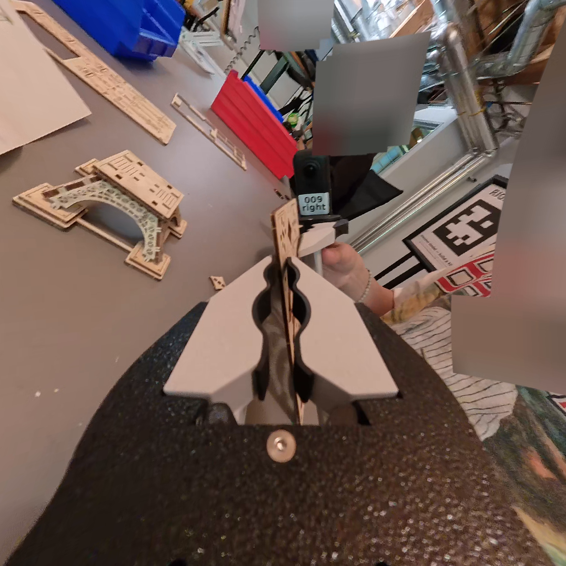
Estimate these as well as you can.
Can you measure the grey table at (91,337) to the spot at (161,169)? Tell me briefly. Around 212 mm, point to point.
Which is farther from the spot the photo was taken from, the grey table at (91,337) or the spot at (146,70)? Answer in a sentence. The spot at (146,70) is further.
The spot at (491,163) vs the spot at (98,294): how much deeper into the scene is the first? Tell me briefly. 3170 mm behind.
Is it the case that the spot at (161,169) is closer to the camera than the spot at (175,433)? no
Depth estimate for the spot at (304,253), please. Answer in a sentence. It's roughly 199 mm from the lens.
